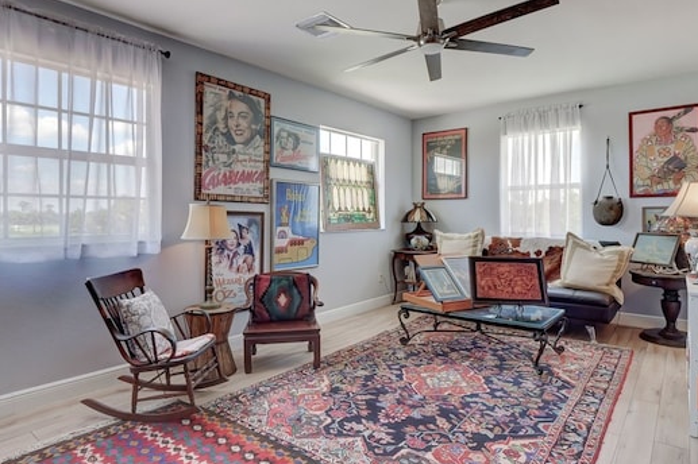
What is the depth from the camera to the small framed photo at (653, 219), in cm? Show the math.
Edge pixels: (641, 209), (666, 209)
True size across the view ≈ 28.5 cm
Apparent size = 666 − 641 = 25 px
Focal length ≈ 400 px
Distance = focal length × true size ÷ apparent size = 400 × 28.5 ÷ 25 = 456.0 cm
